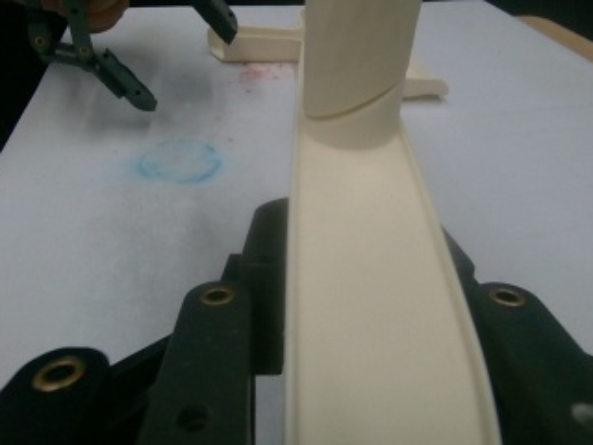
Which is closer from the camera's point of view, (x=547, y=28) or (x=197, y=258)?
(x=197, y=258)

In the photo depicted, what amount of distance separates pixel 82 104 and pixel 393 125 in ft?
0.84

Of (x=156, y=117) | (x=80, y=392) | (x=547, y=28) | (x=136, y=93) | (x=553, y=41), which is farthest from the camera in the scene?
(x=547, y=28)

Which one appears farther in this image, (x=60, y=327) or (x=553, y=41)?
(x=553, y=41)

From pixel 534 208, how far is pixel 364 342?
0.648 ft

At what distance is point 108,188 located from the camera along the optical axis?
223 millimetres

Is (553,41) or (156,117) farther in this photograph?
(553,41)

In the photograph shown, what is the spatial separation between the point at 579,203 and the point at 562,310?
0.09 metres

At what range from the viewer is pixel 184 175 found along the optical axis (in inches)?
9.16

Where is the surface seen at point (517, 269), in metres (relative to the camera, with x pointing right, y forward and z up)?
(0.105, 0.188, -0.022)

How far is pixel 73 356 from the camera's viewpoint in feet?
0.21

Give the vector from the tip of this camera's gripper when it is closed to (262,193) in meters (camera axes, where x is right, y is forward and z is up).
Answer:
(-0.031, 0.111, 0.022)

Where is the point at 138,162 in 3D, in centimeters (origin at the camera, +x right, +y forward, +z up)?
(-9.4, 24.0, 3.6)

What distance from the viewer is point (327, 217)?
8.9cm

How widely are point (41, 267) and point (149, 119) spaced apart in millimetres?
130

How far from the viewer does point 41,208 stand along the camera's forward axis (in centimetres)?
21.0

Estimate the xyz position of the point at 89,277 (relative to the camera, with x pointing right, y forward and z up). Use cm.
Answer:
(-9.0, 17.8, -2.4)

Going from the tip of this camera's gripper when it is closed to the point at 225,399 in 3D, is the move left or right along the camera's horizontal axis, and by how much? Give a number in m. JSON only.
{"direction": "left", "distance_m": 0.021}

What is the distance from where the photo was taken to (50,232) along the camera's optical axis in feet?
0.65

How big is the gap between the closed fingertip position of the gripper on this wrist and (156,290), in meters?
0.10

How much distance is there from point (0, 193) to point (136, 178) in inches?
2.73

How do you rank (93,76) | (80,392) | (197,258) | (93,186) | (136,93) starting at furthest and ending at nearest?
(93,76)
(136,93)
(93,186)
(197,258)
(80,392)

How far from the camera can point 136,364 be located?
0.226 ft

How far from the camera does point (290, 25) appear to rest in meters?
0.42

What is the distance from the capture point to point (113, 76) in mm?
244

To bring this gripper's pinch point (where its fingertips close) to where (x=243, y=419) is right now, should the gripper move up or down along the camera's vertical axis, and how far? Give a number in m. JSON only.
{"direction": "down", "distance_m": 0.017}

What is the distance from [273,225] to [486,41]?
0.42m
